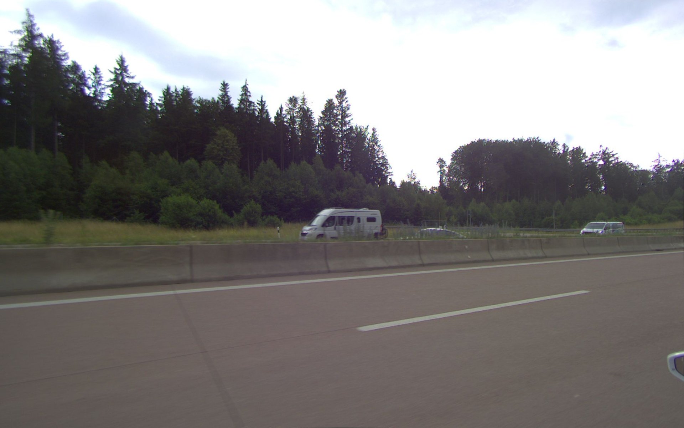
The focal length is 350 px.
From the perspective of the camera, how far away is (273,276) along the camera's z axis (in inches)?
335

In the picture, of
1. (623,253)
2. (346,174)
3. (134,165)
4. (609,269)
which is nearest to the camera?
(609,269)

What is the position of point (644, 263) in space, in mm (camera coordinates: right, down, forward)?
(10624, 1600, 12418)

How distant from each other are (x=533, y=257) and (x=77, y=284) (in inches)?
568

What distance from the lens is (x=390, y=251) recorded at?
36.3 ft

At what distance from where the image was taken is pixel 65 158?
168 ft

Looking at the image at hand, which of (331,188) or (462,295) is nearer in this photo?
(462,295)

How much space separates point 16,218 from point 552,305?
5280 cm

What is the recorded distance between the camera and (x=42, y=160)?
158 feet

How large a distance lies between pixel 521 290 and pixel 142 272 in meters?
8.04

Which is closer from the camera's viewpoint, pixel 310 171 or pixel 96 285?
pixel 96 285

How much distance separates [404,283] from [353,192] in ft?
184

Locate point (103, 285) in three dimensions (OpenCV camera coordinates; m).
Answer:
(-4.86, 1.33, 7.06)

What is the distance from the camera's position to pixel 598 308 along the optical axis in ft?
19.7

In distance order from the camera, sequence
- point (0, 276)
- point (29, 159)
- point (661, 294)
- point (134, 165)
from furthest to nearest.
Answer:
point (134, 165)
point (29, 159)
point (661, 294)
point (0, 276)

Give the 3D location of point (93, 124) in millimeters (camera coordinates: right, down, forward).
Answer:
(-48277, -16981, 67551)

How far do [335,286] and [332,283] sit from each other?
24 centimetres

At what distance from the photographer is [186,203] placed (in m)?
40.6

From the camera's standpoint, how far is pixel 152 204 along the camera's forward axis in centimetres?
4925

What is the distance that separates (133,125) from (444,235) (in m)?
72.8

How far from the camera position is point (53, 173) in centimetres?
4934

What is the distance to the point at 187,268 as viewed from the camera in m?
7.99

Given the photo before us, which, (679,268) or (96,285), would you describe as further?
(679,268)
